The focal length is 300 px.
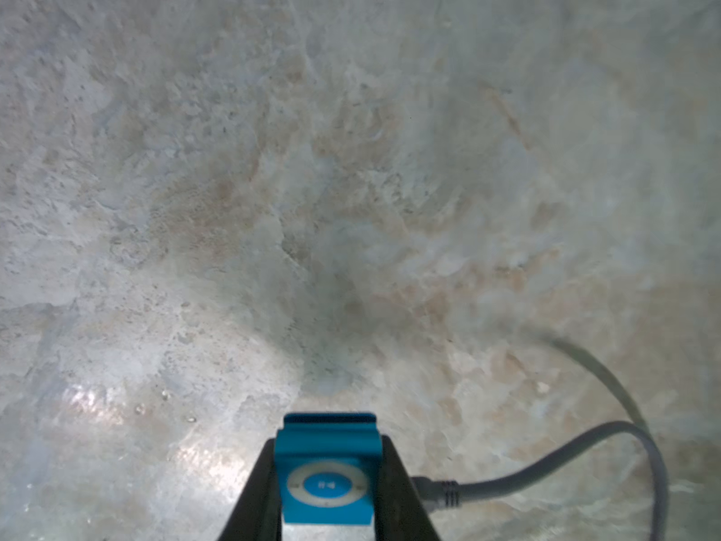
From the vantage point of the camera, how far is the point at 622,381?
7.17 inches

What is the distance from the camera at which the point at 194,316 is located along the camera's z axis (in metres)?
0.112

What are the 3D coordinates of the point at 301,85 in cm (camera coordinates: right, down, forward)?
(-2.3, -6.6, 11.5)

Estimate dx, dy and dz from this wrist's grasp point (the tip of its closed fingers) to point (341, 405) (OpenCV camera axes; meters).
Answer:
(0.001, 0.005, 0.042)

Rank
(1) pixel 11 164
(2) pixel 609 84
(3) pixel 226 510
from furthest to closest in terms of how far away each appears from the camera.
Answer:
1. (2) pixel 609 84
2. (3) pixel 226 510
3. (1) pixel 11 164

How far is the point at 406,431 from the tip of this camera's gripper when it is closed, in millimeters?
65

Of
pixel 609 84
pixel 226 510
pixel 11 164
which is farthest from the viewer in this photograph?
pixel 609 84

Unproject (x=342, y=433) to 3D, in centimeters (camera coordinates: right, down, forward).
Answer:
(-0.6, 4.4, 8.6)

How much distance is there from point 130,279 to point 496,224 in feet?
0.507

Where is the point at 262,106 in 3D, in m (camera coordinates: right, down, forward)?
(-0.037, -0.058, 0.111)

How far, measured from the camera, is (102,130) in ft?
0.317

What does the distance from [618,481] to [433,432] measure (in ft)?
0.420

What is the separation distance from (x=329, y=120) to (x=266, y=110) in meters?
0.024

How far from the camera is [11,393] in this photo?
0.096 m

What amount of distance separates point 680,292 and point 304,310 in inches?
8.07

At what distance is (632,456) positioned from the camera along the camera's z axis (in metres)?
0.192

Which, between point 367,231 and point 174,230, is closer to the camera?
point 174,230

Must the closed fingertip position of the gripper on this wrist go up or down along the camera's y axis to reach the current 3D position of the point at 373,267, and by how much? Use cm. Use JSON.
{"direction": "up", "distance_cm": 5.3}

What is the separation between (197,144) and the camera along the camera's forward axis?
10.6 cm

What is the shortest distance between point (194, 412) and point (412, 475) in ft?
0.350

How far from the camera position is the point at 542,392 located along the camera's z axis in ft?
0.550

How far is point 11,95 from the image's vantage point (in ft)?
0.288

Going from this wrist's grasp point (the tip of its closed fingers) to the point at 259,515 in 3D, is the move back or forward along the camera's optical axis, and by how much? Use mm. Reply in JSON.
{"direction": "back", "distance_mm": 32}

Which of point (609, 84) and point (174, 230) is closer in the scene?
point (174, 230)

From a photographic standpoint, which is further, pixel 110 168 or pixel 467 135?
pixel 467 135

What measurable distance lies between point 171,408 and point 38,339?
0.052 m

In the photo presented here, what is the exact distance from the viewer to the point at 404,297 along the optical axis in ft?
0.453
